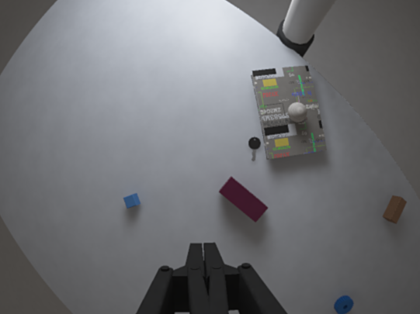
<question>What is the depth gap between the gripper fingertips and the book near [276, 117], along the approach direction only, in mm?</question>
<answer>289</answer>
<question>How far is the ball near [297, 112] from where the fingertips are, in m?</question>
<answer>0.355</answer>
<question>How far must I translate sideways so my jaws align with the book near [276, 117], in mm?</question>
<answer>161 right</answer>
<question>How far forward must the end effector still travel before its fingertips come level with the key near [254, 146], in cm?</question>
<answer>32.0</answer>
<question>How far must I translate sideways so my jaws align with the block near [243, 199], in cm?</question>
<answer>8.7 right</answer>
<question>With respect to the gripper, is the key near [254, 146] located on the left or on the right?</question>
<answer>right</answer>
